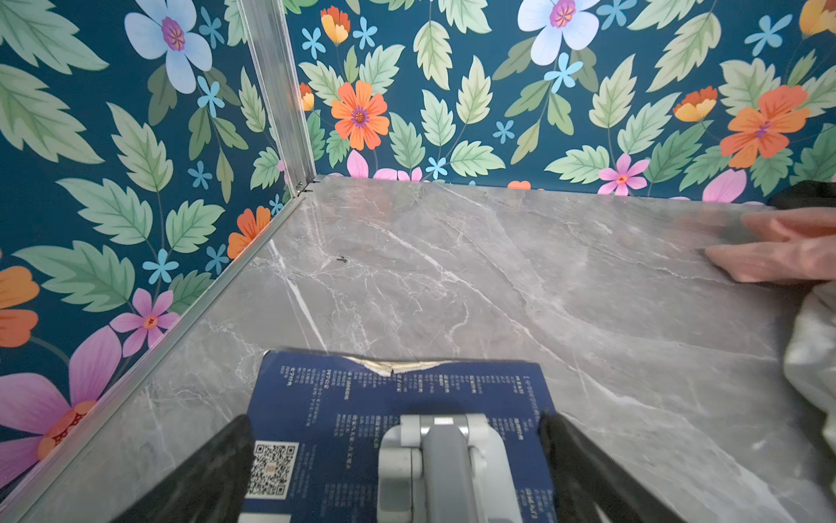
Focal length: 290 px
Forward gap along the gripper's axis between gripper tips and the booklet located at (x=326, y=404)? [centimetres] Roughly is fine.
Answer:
approximately 6cm
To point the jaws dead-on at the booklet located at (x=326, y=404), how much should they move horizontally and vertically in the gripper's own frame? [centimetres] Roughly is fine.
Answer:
left 4cm, down 6cm
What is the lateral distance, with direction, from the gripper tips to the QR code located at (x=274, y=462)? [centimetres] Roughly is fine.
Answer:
left 7cm
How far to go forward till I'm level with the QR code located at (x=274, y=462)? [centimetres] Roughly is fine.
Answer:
approximately 4cm
